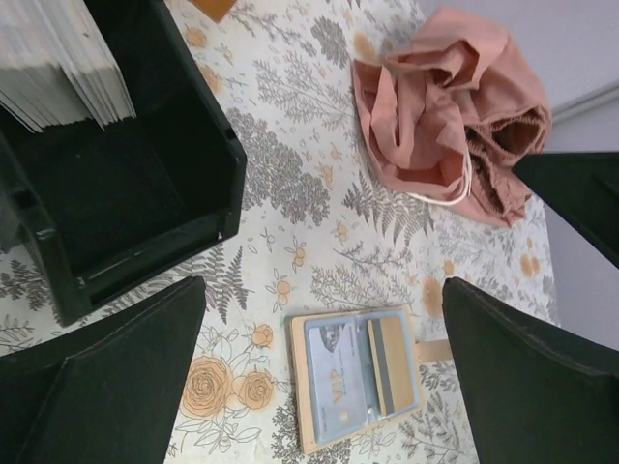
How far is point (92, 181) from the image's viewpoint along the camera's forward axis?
0.27 m

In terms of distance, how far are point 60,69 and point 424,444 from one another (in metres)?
0.42

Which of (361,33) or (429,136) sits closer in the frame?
(429,136)

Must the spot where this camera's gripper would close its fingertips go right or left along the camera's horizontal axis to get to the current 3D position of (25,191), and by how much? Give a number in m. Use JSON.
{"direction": "left", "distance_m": 0.122}

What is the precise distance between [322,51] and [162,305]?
408mm

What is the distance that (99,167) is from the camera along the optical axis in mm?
274

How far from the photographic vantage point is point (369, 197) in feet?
1.47

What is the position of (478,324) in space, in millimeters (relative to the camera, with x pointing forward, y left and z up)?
(115, -48, -26)

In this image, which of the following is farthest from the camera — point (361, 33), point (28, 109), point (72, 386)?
point (361, 33)

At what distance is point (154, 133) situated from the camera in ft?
0.95

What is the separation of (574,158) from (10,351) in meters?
0.30

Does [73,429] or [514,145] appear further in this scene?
[514,145]

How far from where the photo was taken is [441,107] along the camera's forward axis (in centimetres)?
48.2

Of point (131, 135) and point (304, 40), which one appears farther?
point (304, 40)

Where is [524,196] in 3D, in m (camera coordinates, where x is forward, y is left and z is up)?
(0.615, -0.328, 0.054)

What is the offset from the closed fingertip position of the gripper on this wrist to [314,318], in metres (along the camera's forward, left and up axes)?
(0.198, 0.001, -0.052)

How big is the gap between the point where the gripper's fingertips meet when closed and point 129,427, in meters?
0.07

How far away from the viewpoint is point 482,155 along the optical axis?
0.56 meters

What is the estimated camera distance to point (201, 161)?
0.27 metres

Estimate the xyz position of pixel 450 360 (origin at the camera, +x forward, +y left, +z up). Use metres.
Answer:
(0.466, -0.162, -0.147)

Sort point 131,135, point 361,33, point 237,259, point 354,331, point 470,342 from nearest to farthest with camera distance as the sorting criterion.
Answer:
point 470,342 < point 131,135 < point 237,259 < point 354,331 < point 361,33

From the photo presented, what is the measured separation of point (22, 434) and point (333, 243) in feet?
1.10

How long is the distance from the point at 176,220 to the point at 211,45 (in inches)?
6.44

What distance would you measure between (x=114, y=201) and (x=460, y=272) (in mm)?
415

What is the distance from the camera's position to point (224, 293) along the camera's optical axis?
0.31 m

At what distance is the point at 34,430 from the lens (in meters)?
0.07

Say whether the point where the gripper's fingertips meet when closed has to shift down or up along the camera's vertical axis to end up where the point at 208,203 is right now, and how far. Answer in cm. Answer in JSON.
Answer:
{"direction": "up", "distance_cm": 3.9}
